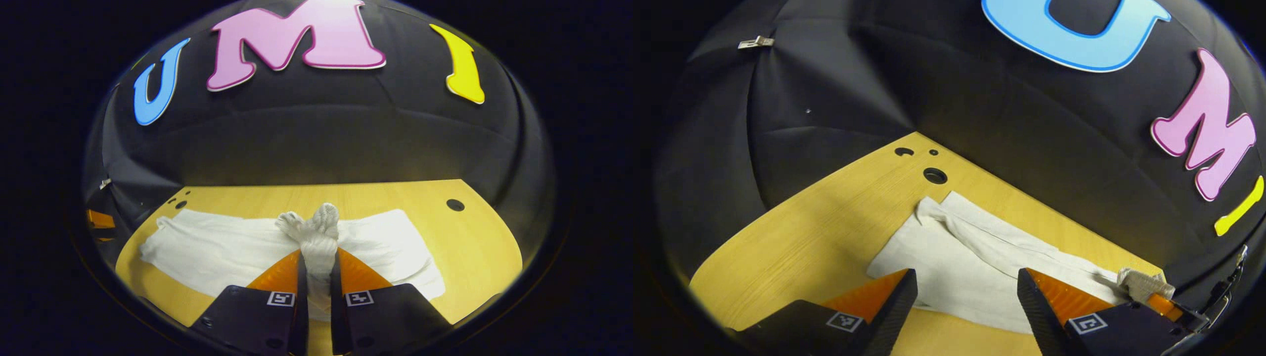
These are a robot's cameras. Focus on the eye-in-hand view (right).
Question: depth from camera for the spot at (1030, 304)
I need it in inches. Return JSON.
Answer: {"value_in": 3.9}

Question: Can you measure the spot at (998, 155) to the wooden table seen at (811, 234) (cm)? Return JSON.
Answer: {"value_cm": 42.9}

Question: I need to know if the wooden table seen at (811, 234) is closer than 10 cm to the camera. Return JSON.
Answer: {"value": false}

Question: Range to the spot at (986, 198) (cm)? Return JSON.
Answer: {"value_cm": 46.2}

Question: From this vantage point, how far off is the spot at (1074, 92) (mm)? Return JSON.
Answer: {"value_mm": 298}

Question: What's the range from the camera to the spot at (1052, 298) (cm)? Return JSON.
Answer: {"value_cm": 8.9}

